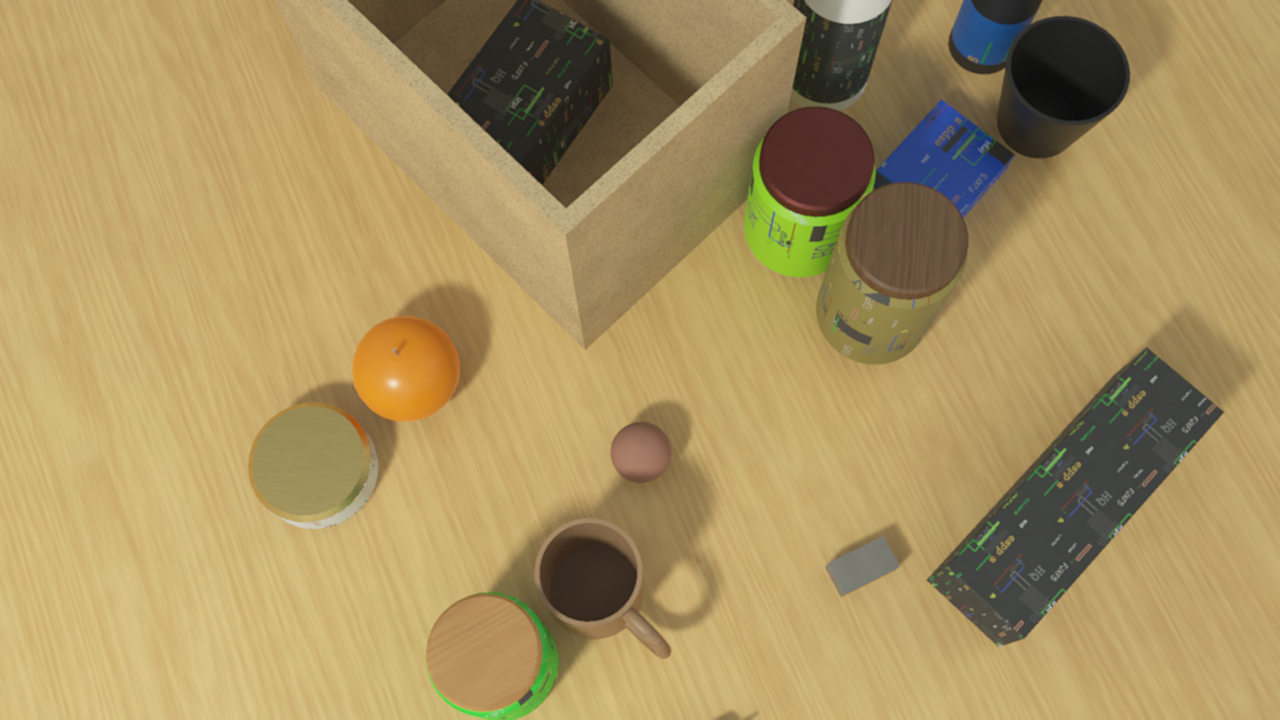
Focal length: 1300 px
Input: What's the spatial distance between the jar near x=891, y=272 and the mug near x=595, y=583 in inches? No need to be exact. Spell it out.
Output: Twelve inches
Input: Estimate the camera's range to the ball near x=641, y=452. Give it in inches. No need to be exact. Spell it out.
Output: Thirty-five inches
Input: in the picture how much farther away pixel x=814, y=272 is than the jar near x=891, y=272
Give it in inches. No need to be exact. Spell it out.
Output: Six inches
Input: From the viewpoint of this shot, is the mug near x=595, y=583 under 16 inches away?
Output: No
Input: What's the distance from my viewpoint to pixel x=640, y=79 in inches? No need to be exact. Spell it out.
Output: Forty inches
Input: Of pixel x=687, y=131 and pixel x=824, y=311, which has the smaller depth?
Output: Pixel x=687, y=131
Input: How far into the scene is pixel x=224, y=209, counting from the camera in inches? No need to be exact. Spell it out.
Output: Thirty-nine inches
